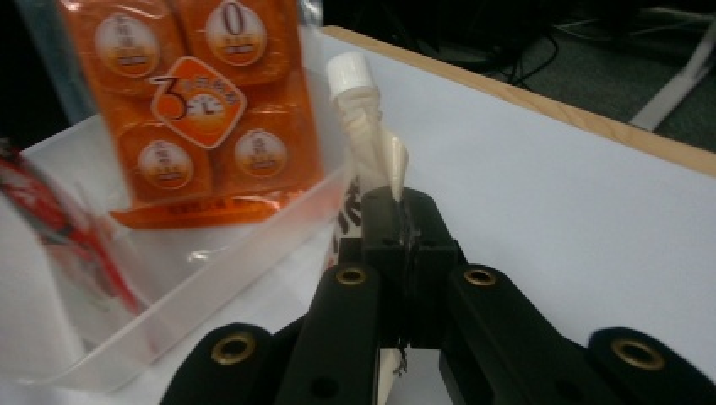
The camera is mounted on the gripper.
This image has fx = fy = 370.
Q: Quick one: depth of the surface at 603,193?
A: The distance from the camera to the surface at 603,193 is 26.5 cm.
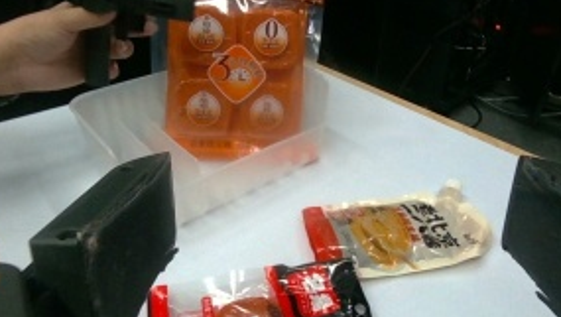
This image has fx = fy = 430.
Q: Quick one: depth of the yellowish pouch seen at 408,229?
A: The distance from the camera to the yellowish pouch seen at 408,229 is 36.7 cm.
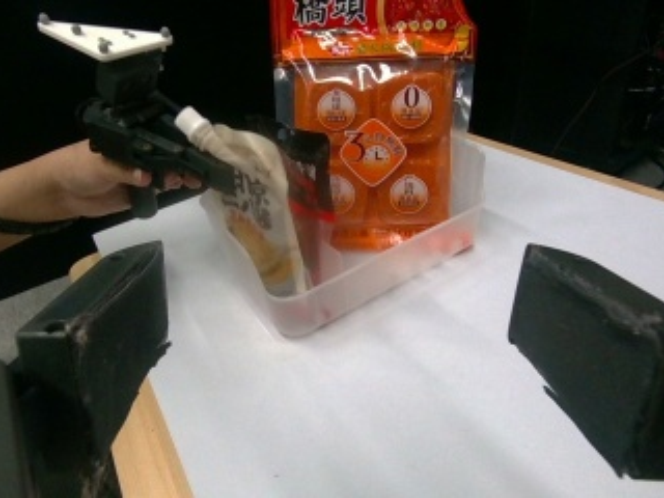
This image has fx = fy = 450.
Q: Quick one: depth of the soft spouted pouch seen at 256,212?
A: The distance from the camera to the soft spouted pouch seen at 256,212 is 30.8 cm.
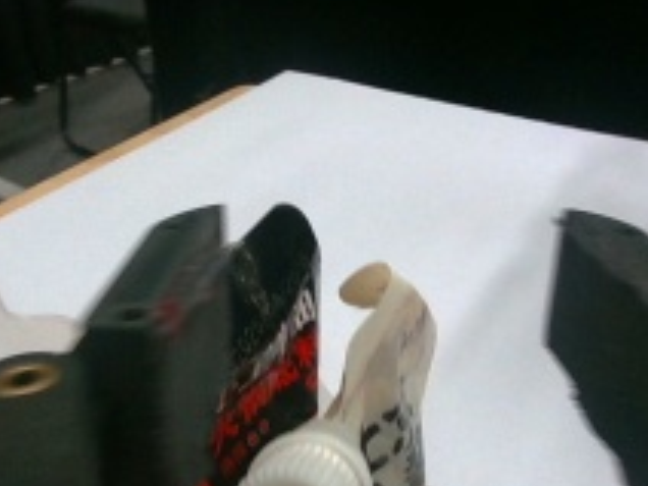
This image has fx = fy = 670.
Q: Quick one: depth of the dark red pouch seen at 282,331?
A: The distance from the camera to the dark red pouch seen at 282,331 is 17.1 cm.
